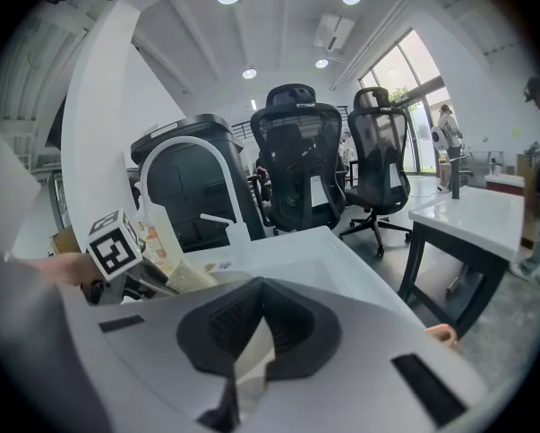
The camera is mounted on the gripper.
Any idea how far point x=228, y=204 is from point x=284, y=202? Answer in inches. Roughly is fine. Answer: 12 in
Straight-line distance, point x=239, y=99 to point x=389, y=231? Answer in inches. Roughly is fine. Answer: 211 in
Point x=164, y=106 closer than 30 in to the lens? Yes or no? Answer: no
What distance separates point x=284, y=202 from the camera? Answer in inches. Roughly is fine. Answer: 29 in
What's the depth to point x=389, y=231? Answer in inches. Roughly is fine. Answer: 40 in
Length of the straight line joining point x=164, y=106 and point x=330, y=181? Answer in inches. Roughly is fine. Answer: 109 in
